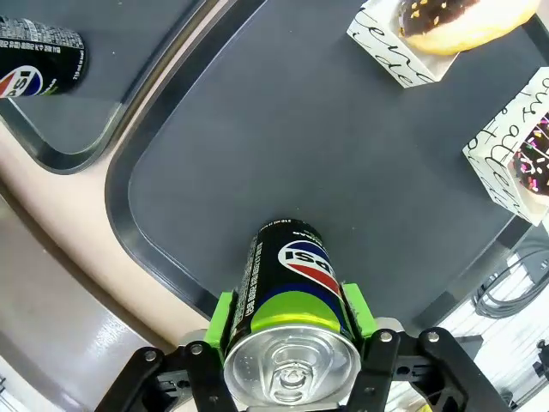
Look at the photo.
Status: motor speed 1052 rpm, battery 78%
Please compute the straight-line distance between the surface at (34, 347) and the soda can at pixel (291, 330). Approximately 395 mm.
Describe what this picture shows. A gripper with green pads holds a black Pepsi can over a dark grey tray with two chocolate-topped treats in patterned paper boxes, while another Pepsi can lies on a second tray.
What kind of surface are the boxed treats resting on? A dark grey tray
whats closer to the camera the soda can at pixel (291, 330) or the surface at (483, 391) The surface at (483, 391).
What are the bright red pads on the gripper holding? The pads are bright green, not red, and they are holding a Pepsi can.
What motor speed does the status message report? The reported motor speed is 1052 rpm.
Tell me: the surface at (507, 65) or the surface at (30, 265), which is nearer the camera? The surface at (507, 65).
